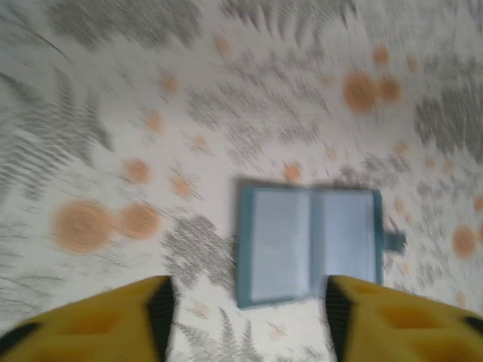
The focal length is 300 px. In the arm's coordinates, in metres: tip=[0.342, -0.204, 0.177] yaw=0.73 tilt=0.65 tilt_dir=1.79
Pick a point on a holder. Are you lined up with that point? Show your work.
Holder: at (309, 244)
Spot straight below the gripper: (182, 242)
Gap right in the image ~ 0.114 m
Gap up in the image ~ -0.007 m
Image right, in the arm's axes = (cos(yaw), sin(yaw)) = (cos(0.73), sin(0.73)) = (0.745, 0.667)
Image up, in the arm's axes = (-sin(yaw), cos(yaw)) = (-0.667, 0.745)
Move = gap right * image right + gap up * image up = 0.114 * (0.745, 0.667) + (-0.007) * (-0.667, 0.745) = (0.090, 0.071) m
Target = tip + move = (0.342, -0.204) + (0.090, 0.071) = (0.432, -0.133) m
Length of the move = sqrt(0.090**2 + 0.071**2) = 0.115 m
Lined up (within 0.02 m)? 0.115 >= 0.02, so no
